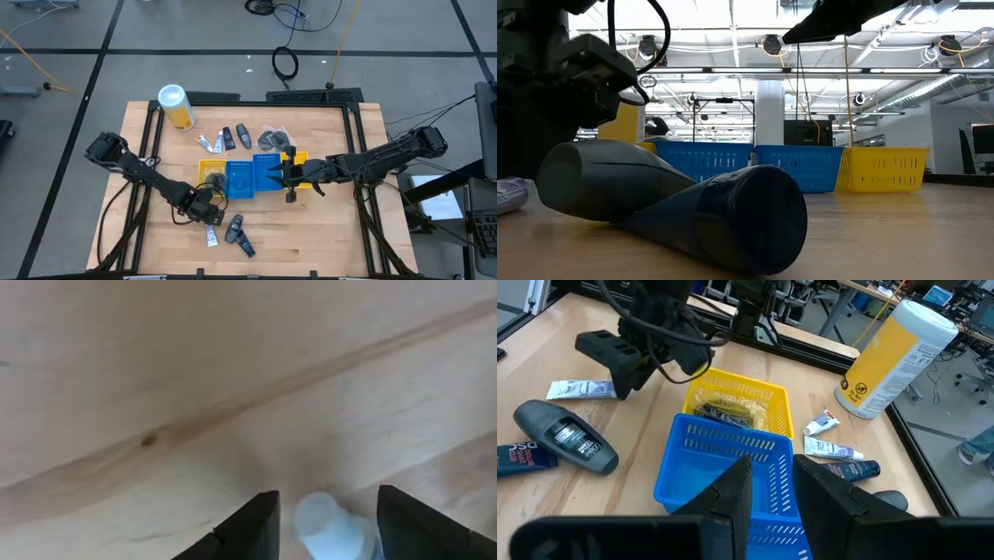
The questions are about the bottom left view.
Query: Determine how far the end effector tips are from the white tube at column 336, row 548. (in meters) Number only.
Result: 0.017
